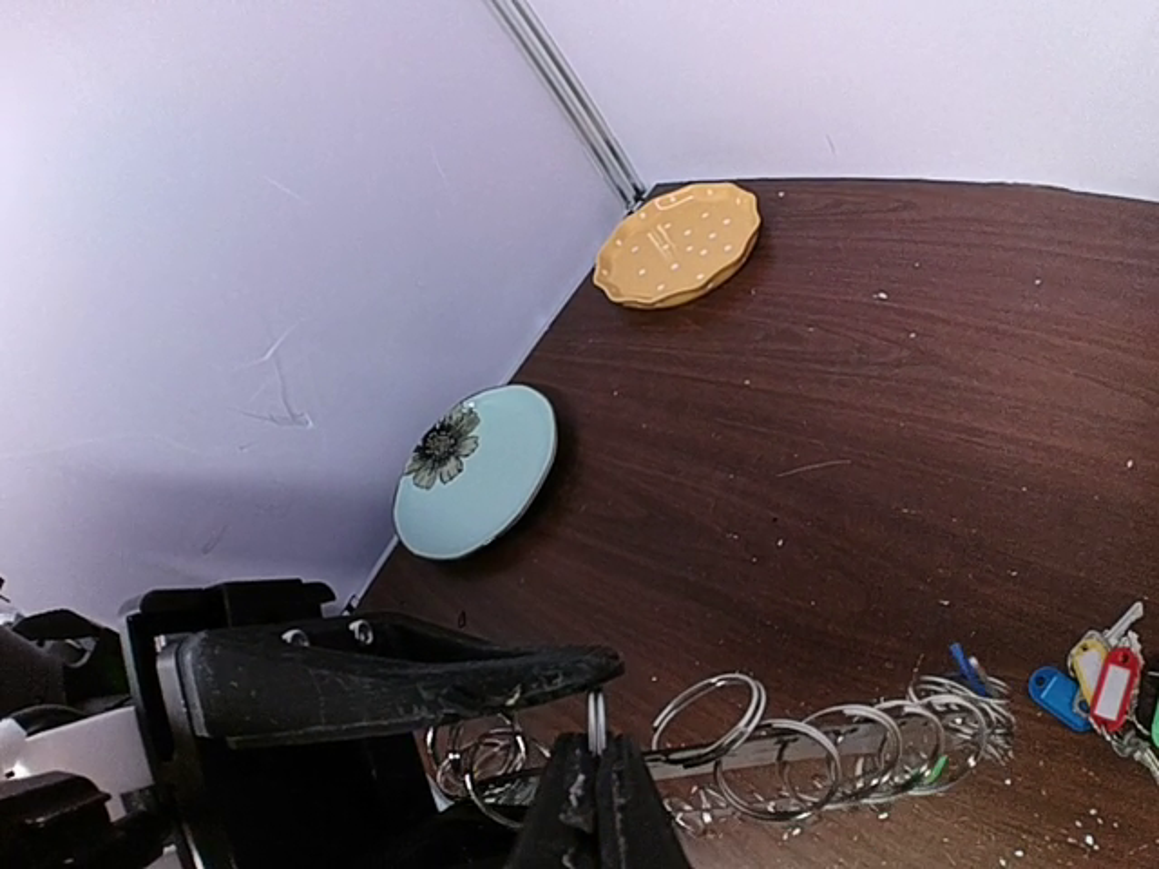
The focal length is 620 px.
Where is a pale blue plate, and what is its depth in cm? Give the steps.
Position in the image: (477, 469)
Opposite edges: (420, 554), (530, 390)
Apparent size = sqrt((530 - 420)^2 + (554 - 390)^2) = 197 px
Physical size: about 19.1 cm
Depth = focal length * physical size / apparent size = 620 * 19.1 / 197 = 60.1 cm
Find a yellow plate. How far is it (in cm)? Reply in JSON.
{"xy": [690, 239], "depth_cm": 64.0}
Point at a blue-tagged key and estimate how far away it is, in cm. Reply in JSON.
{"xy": [1053, 688], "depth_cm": 25.0}
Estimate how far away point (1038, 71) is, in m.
0.360
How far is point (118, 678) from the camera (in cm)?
17.3
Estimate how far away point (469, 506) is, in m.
0.575
